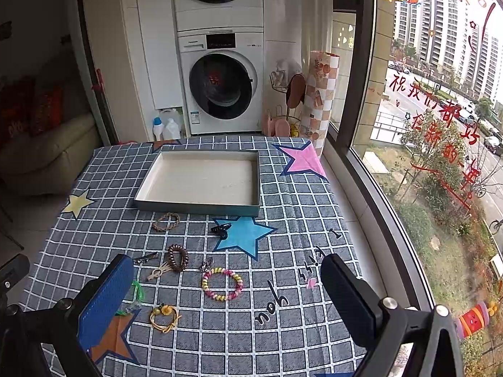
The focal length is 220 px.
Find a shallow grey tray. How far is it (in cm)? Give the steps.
Pixel: (214, 182)
Endpoints: (143, 179), (259, 183)
Size in the image = √((259 − 143)² + (183 − 179)²) = 116 px
True size ≈ 30.2 cm
Distance = focal length × true size ÷ size in the image = 220 × 30.2 ÷ 116 = 57.3 cm
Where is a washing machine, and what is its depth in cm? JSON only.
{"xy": [223, 63], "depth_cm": 126.8}
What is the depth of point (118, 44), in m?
0.979
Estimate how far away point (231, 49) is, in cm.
128.6
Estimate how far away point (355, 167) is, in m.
1.171
